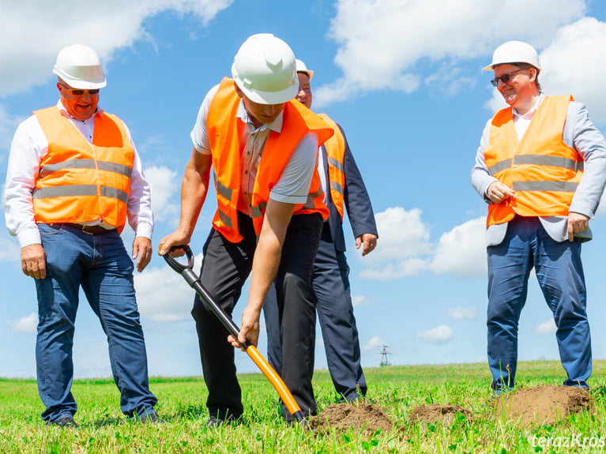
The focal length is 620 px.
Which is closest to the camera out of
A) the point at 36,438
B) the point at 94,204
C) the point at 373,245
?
the point at 36,438

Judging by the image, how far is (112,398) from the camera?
687 cm

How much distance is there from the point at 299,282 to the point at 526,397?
150 centimetres

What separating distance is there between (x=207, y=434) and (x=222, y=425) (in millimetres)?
427

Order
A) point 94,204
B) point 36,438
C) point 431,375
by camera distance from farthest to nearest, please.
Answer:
1. point 431,375
2. point 94,204
3. point 36,438

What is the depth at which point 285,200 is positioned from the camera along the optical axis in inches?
133

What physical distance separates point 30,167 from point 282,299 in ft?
7.03

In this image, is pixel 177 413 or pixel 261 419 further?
pixel 177 413

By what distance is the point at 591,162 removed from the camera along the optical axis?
454 centimetres

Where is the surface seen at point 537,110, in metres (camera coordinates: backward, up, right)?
(-4.82, 0.90, 1.82)

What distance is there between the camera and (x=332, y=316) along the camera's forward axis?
474 centimetres

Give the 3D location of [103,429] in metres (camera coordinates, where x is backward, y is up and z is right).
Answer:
(-3.47, -1.13, -1.11)

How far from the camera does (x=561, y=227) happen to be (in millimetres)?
4491

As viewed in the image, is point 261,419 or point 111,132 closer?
point 261,419

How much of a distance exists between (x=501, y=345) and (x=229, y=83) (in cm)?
281

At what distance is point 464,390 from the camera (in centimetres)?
499

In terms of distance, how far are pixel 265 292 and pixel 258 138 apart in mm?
838

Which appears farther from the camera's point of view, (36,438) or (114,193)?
(114,193)

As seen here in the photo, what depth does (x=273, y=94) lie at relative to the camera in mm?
3053

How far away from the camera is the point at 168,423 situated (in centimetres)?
359

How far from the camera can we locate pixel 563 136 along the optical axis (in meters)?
4.67

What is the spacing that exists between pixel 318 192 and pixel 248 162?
47 centimetres

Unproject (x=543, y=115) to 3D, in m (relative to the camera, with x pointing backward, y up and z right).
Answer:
(-4.76, 0.85, 1.84)
